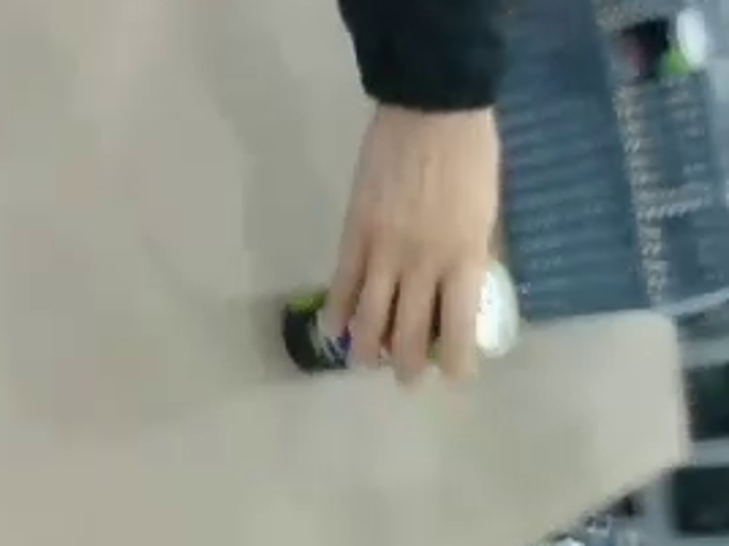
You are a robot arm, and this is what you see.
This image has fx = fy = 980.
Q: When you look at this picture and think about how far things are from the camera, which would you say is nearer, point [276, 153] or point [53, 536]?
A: Point [53, 536]
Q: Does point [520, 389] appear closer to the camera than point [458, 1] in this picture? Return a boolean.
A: False
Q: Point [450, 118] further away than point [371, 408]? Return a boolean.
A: False
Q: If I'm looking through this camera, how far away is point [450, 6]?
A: 46.6 cm
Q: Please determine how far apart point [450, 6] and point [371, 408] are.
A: 29.7 cm
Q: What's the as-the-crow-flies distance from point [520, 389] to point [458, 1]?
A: 41.7 cm
